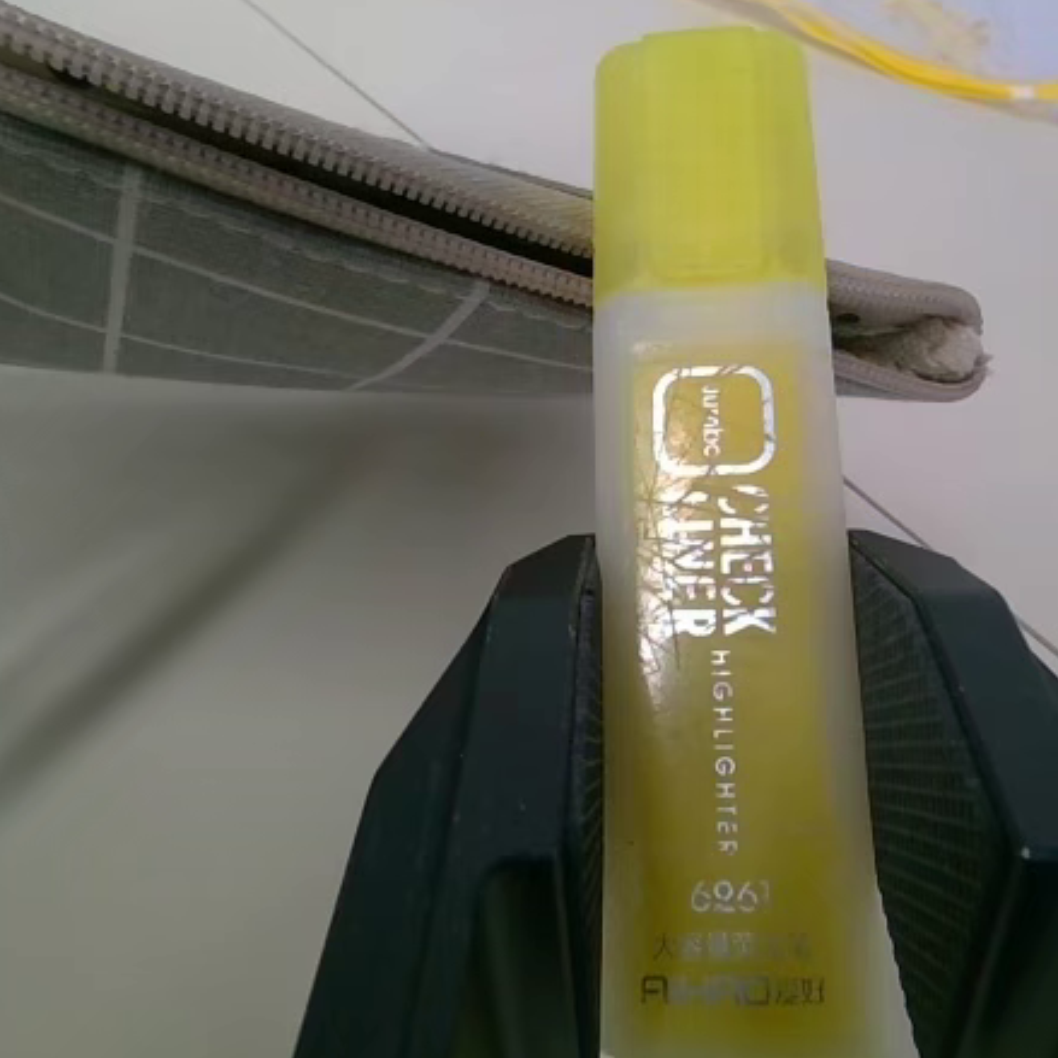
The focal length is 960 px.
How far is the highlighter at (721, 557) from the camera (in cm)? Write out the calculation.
Real size ≈ 2.3 cm
Edge pixels: (599, 559), (847, 555)
Apparent size = √((847 - 599)² + (559 - 555)²) = 248 px
Depth = focal length · real size / apparent size = 960 · 2.3 / 248 = 8.9 cm
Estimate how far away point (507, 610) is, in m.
0.077
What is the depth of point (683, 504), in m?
0.089
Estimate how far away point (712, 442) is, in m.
0.091
